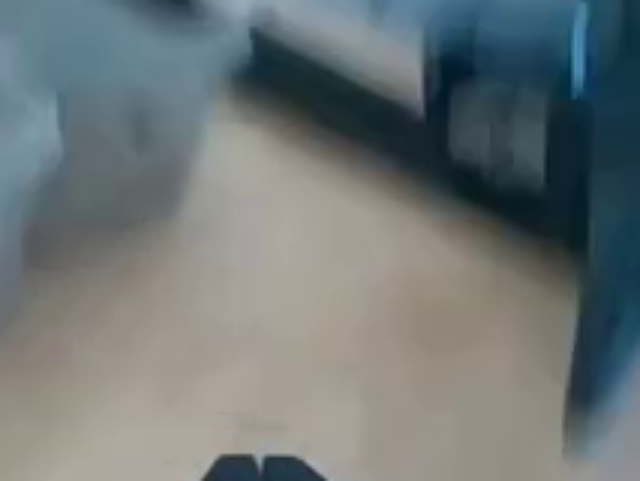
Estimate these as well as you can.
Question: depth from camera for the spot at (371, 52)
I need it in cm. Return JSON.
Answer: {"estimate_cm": 68.6}

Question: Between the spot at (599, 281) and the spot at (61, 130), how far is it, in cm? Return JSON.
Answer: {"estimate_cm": 21.7}

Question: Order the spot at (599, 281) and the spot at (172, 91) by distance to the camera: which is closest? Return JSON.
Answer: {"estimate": "spot at (599, 281)"}

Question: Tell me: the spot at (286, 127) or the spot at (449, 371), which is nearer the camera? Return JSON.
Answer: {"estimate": "spot at (449, 371)"}

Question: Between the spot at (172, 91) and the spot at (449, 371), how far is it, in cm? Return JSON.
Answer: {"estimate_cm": 17.0}

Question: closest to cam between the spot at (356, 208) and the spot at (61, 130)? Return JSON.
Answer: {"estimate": "spot at (61, 130)"}

